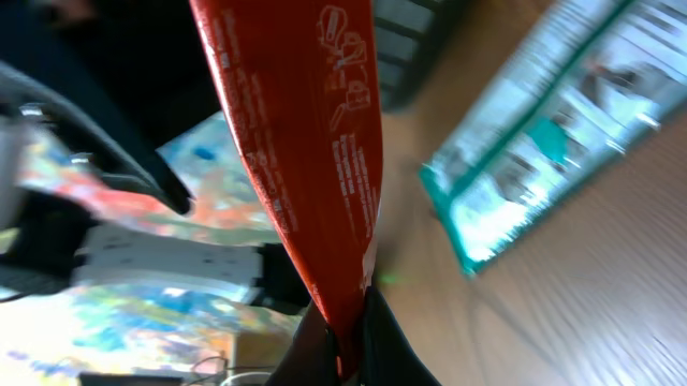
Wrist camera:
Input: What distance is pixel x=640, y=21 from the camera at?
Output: about 0.220 m
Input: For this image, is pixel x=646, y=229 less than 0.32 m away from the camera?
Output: yes
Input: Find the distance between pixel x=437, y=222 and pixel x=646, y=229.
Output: about 0.203 m
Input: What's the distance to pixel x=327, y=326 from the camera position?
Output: about 0.075 m
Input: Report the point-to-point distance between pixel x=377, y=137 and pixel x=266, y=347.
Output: about 1.733 m
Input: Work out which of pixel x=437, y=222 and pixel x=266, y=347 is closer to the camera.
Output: pixel x=437, y=222
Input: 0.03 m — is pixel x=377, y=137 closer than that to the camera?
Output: no
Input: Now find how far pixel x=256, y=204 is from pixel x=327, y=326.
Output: about 1.116 m
